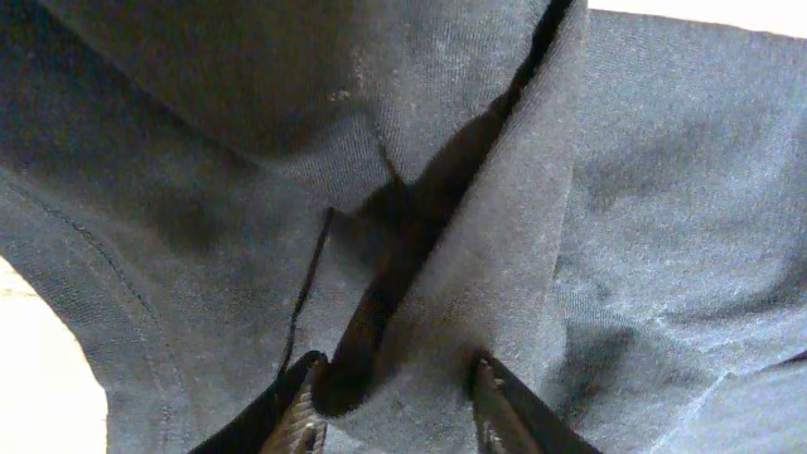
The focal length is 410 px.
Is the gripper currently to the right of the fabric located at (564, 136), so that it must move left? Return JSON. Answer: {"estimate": false}
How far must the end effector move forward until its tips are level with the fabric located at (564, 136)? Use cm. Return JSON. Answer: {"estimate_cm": 3.0}
